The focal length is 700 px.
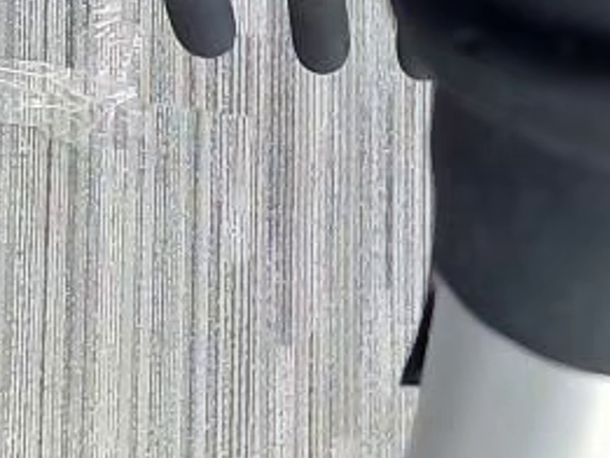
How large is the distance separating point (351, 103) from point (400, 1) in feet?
2.215

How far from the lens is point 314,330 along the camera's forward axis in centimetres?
70.8

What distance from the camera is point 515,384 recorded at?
6.6 cm

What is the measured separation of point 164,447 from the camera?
642 mm

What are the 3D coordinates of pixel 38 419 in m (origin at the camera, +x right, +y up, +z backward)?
(-0.205, -0.147, -0.599)

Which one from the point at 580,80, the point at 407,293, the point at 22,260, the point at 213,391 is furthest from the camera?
the point at 407,293

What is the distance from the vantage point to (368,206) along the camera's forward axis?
738 mm

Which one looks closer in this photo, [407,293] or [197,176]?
[197,176]

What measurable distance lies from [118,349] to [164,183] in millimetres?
144

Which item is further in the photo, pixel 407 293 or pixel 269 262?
pixel 407 293

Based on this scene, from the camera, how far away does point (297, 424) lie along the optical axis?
27.59 inches

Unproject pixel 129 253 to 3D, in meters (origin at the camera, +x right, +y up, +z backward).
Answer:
(-0.145, -0.019, -0.626)

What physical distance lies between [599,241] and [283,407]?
66.0cm

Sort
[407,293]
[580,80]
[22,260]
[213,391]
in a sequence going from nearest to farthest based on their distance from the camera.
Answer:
[580,80] → [22,260] → [213,391] → [407,293]

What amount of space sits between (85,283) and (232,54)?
9.40 inches

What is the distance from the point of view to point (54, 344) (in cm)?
60.3

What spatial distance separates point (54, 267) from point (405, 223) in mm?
349

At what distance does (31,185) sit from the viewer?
59.2 centimetres

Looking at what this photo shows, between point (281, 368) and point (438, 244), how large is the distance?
2.085 ft

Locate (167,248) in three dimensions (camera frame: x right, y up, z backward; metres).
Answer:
(-0.117, -0.016, -0.639)

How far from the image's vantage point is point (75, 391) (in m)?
0.610

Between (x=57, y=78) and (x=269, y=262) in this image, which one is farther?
(x=269, y=262)

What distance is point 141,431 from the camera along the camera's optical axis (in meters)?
0.634
